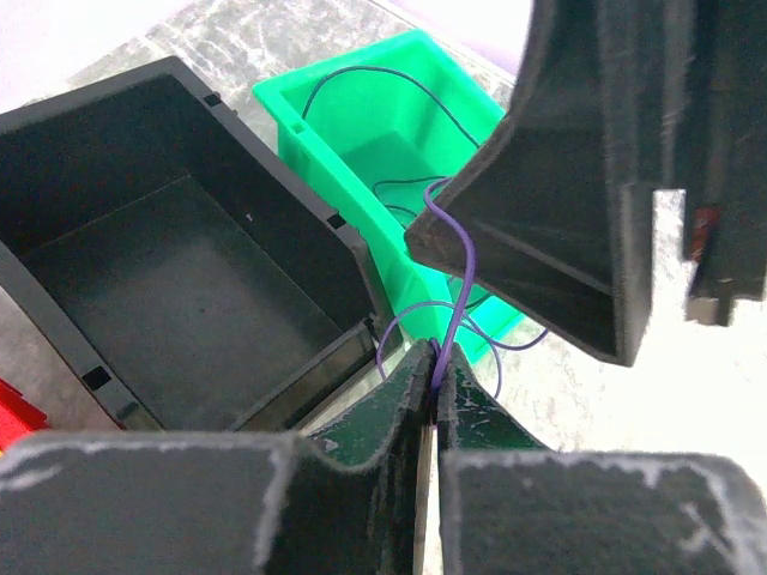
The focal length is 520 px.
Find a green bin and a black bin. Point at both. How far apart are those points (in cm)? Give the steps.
Green bin: at (374, 137), depth ~ 36.8 cm
Black bin: at (187, 274), depth ~ 28.4 cm
Gap in the image plane ~ 13.5 cm
Depth gap = 36.8 - 28.4 = 8.4 cm
Straight-line distance = sqrt(gap in the image plane**2 + depth gap**2) = sqrt(13.5**2 + 8.4**2) = 15.9 cm
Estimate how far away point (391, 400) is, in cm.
9.8
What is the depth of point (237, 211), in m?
0.294
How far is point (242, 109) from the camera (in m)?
0.351
